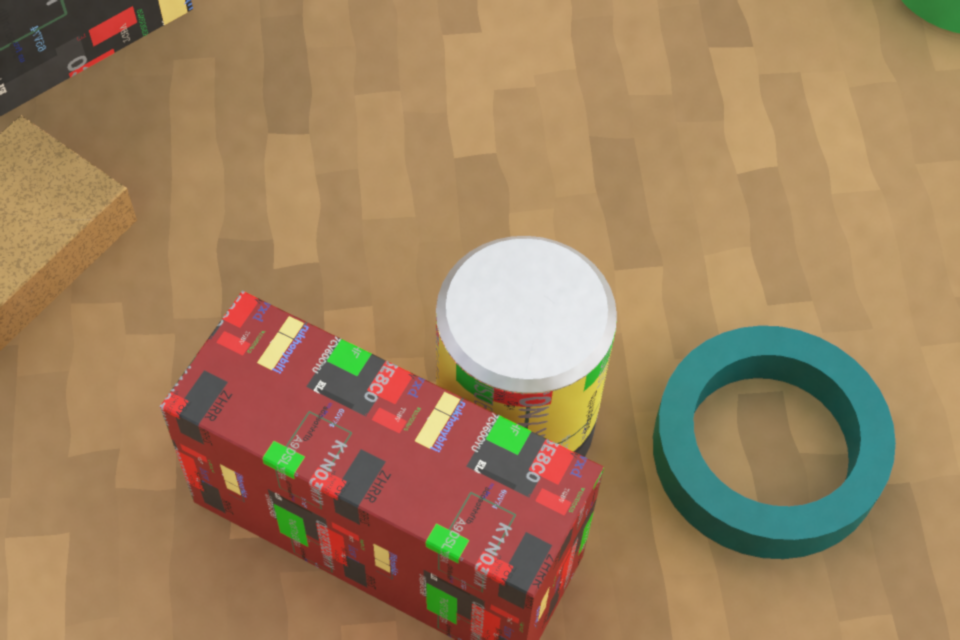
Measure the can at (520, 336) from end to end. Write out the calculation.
Real size: about 7.7 cm
Edge pixels: (504, 417), (542, 237)
Apparent size = sqrt((542 - 504)^2 + (417 - 237)^2) = 184 px
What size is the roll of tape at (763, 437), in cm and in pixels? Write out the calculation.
Real size: about 10.6 cm
Edge pixels: (665, 388), (879, 495)
Apparent size = sqrt((879 - 665)^2 + (495 - 388)^2) = 239 px
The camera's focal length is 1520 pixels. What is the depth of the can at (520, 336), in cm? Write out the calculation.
Distance = focal length * real size / apparent size = 1520 * 7.7 / 184 = 63.6 cm
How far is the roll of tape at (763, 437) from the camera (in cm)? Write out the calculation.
Distance = focal length * real size / apparent size = 1520 * 10.6 / 239 = 67.4 cm
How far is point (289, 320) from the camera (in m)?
0.624
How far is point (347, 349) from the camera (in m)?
0.618
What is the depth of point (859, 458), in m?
0.684
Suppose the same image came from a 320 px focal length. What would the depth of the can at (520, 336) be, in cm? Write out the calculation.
Distance = focal length * real size / apparent size = 320 * 7.7 / 184 = 13.4 cm
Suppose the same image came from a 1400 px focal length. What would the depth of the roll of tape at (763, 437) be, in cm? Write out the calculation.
Distance = focal length * real size / apparent size = 1400 * 10.6 / 239 = 62.1 cm
